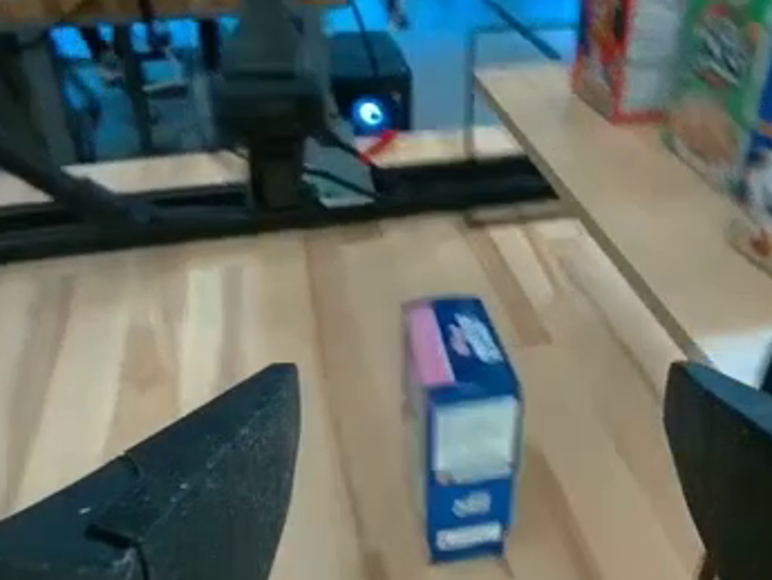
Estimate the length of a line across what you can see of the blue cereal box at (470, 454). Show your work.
Actual span ≈ 13.6 cm
Endpoints: (452, 296), (483, 554)
Span in the image = √((483 − 452)² + (554 − 296)²) = 260 px
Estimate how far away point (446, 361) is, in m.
0.328
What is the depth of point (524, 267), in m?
0.616
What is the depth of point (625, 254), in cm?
36.0
